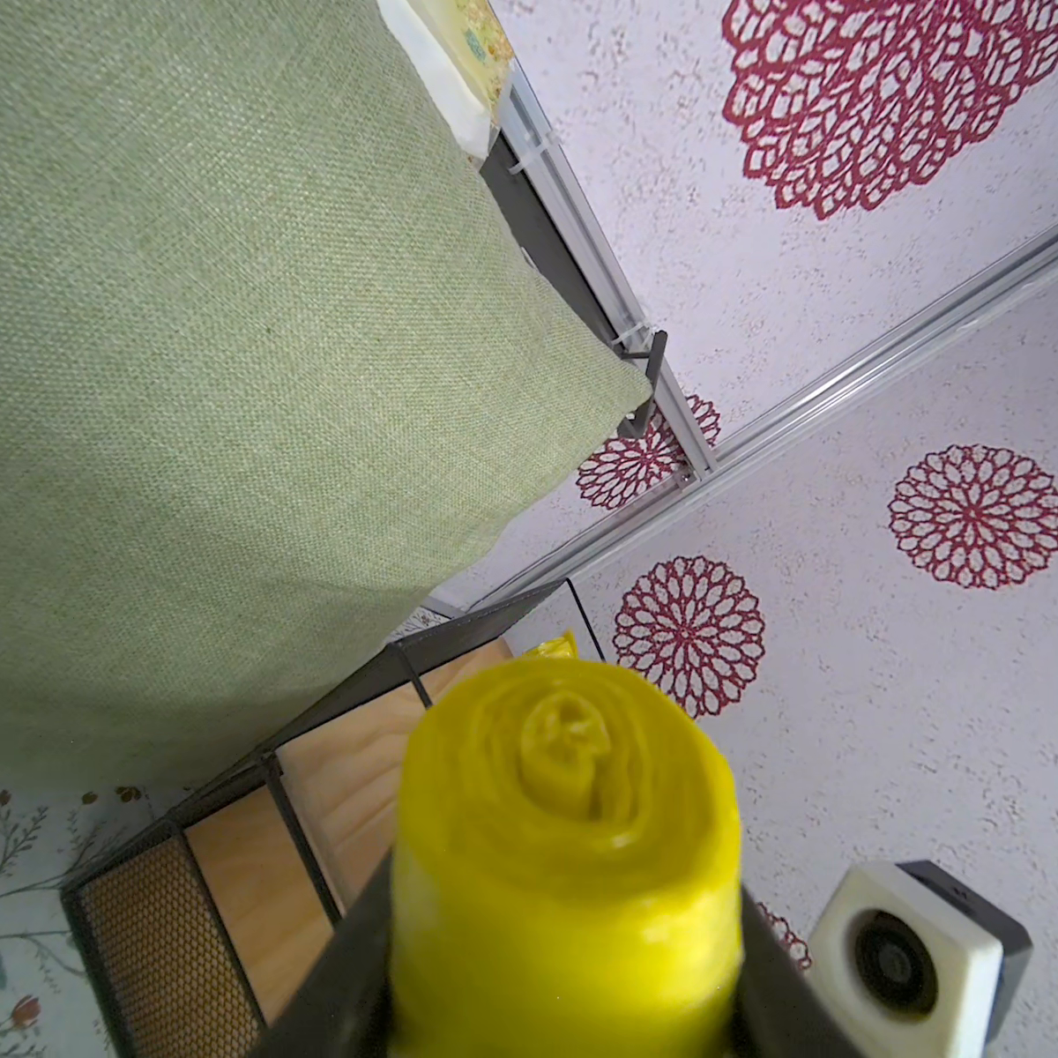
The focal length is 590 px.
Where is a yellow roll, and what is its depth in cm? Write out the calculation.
Location: (568, 824)
Edges: (393, 856), (739, 856)
Apparent size = 739 - 393 = 346 px
Physical size: about 3.7 cm
Depth = focal length * physical size / apparent size = 590 * 3.7 / 346 = 6.3 cm
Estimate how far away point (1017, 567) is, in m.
0.656
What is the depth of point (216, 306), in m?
0.194
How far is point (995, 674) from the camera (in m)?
0.632
